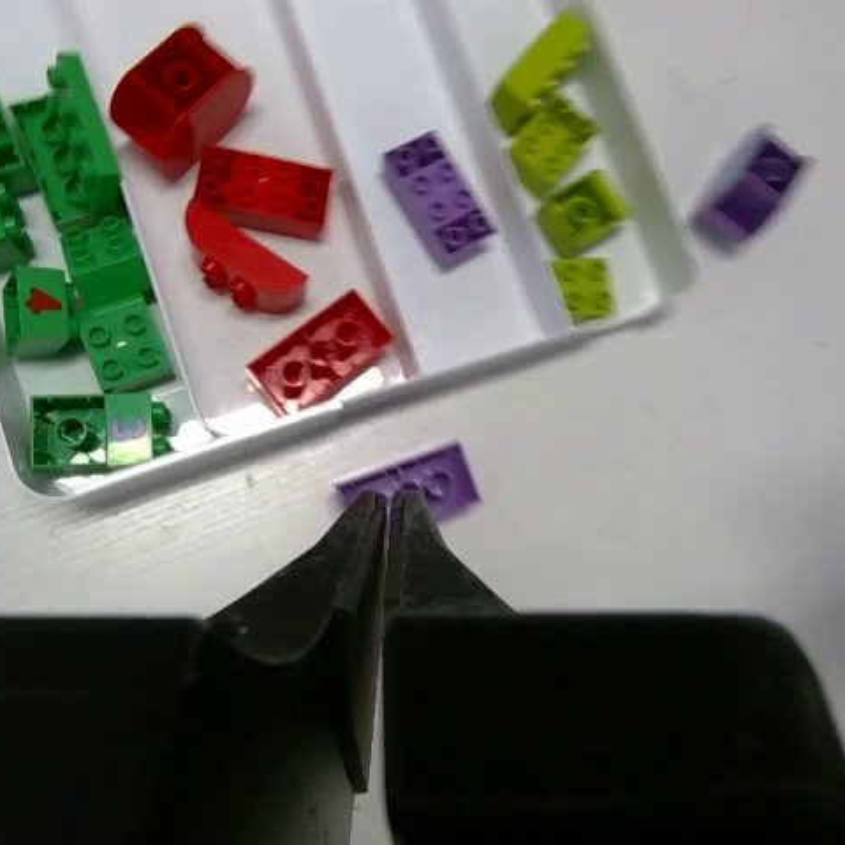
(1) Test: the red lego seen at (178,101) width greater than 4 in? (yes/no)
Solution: No
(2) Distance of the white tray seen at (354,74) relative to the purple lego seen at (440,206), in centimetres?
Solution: 9.5 cm
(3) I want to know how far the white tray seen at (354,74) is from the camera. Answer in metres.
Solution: 0.374 m
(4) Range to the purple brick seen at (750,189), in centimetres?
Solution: 37.1 cm
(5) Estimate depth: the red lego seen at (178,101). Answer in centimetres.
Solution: 31.3 cm
